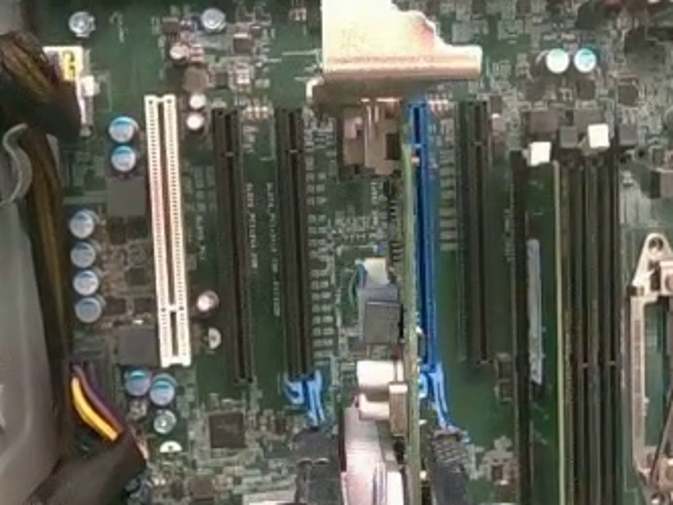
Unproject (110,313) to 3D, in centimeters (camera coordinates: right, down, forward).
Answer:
(-7.4, 2.0, 26.3)

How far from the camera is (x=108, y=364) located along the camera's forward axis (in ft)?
0.841

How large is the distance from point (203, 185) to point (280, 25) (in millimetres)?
59

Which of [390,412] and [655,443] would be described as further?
[655,443]

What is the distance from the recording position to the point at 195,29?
25.8 centimetres

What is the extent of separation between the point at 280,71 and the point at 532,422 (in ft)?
0.484

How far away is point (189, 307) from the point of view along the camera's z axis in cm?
26.2

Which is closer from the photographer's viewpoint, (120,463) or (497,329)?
(120,463)

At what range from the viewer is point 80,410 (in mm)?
236

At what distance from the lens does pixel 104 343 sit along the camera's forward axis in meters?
0.263

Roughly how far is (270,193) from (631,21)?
0.454 ft

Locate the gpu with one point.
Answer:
(378, 317)

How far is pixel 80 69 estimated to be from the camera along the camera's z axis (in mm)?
233

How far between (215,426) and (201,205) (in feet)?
0.245

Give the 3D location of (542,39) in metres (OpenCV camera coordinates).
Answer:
(0.071, -0.073, 0.271)

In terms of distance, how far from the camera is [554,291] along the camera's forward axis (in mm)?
265

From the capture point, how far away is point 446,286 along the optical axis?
0.275 m
